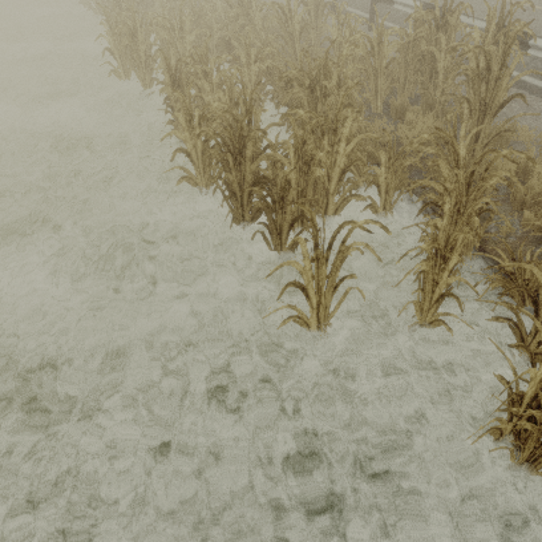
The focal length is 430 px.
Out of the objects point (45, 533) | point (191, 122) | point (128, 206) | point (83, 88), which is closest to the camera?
point (45, 533)

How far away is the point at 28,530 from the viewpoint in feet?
11.9

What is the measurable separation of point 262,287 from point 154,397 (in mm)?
1807

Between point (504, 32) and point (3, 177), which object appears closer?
point (504, 32)

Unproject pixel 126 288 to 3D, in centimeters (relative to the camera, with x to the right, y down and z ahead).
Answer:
(-188, 21, 544)

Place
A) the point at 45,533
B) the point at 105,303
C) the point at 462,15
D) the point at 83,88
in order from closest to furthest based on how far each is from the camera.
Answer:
the point at 45,533 < the point at 105,303 < the point at 462,15 < the point at 83,88

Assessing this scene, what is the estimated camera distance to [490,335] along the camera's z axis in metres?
4.75

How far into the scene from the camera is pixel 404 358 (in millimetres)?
4619

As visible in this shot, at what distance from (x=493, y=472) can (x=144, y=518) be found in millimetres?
2936

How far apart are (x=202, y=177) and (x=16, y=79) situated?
8.68m

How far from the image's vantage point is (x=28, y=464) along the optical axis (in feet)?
13.1

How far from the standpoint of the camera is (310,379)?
449 centimetres

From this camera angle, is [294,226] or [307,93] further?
[307,93]

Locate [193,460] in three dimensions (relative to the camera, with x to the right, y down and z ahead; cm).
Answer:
(-72, 168, 397)

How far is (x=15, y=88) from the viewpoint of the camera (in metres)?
10.5

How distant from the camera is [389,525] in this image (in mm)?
3606

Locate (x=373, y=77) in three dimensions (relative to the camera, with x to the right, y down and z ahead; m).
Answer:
(1.73, -3.31, 7.06)

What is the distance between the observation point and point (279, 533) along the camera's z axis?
358 centimetres

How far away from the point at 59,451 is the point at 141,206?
3771 millimetres

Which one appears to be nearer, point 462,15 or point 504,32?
point 504,32

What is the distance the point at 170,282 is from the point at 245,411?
2011mm

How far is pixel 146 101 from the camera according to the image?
9508 mm

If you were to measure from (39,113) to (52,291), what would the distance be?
6119mm
